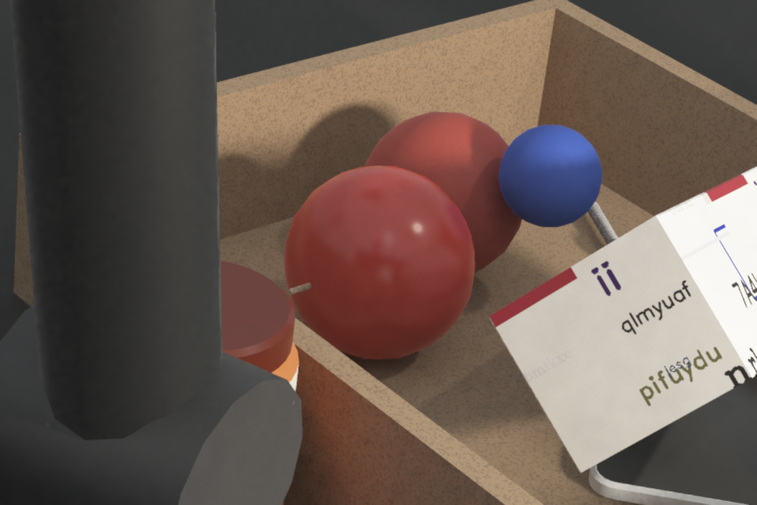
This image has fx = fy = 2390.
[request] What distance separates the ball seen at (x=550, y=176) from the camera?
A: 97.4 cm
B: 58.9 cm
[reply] A
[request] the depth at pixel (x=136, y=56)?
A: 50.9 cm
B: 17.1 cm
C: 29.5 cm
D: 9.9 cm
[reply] A
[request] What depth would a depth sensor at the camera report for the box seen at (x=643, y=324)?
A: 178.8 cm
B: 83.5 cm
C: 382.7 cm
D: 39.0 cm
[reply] B
